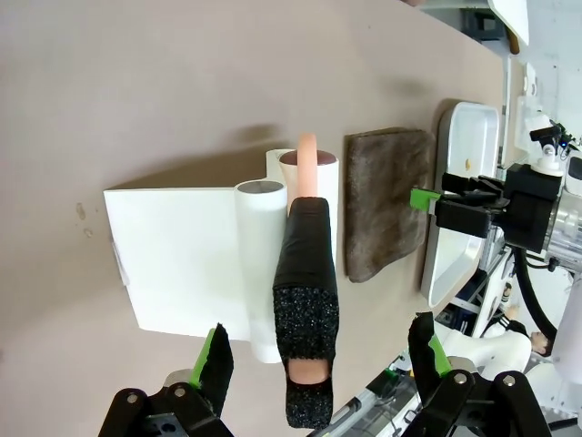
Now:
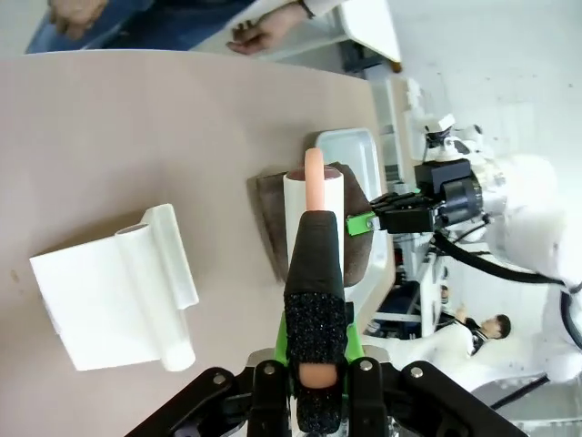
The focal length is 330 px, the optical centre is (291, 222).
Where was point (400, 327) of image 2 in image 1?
[456, 311]
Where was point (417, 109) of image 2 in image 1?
[531, 98]
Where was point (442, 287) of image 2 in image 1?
[507, 284]
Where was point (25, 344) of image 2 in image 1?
[81, 293]
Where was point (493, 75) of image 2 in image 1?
out of view
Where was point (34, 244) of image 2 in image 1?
[112, 177]
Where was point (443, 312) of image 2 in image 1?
[498, 309]
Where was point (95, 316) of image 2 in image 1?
[180, 277]
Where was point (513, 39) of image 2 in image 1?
out of view
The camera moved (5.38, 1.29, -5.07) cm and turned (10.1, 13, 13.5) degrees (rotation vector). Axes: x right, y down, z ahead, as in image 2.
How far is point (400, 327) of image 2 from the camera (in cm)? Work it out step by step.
Match in image 1: (456, 311)
Lens distortion: too large to triangulate
Estimated depth ≈ 235.4 cm
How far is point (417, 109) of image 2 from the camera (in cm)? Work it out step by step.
Match in image 1: (531, 98)
Lens distortion: too large to triangulate
Estimated depth ≈ 203.6 cm
